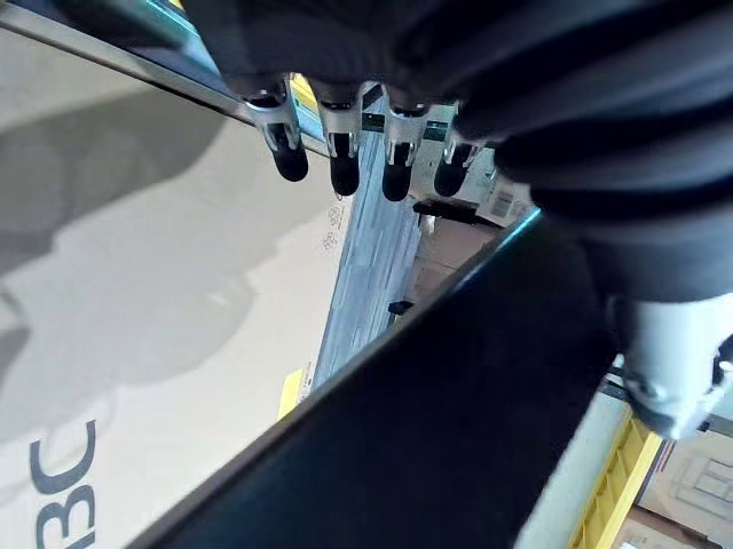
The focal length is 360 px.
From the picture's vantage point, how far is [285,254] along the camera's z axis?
1.203 ft

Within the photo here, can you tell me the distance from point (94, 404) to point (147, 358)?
0.04 metres

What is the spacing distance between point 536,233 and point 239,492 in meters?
0.11

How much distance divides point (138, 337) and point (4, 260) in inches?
3.53

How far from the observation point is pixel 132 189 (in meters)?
0.22

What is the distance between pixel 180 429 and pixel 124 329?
0.389 feet

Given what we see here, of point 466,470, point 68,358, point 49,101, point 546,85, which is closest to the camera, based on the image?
point 546,85

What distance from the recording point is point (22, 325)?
19.5 cm

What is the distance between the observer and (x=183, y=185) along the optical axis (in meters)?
0.25

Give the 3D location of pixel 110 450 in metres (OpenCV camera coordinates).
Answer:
(-0.193, 0.114, 0.261)

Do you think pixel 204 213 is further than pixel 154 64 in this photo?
Yes

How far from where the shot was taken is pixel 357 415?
8.3 cm

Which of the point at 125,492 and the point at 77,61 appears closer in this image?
the point at 77,61

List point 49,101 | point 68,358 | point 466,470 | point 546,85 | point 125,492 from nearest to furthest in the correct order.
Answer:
point 546,85 < point 466,470 < point 49,101 < point 68,358 < point 125,492

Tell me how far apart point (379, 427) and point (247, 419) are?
36.5 centimetres

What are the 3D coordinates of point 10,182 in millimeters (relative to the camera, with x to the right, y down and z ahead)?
(-181, -56, 176)

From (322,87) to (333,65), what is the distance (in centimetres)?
3.3

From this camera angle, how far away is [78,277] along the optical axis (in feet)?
0.69

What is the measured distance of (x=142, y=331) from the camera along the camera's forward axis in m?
0.26

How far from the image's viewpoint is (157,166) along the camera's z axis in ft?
0.75

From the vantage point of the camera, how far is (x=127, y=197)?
218 millimetres

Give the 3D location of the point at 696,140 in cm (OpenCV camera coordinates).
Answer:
(4.3, -2.0, 4.7)
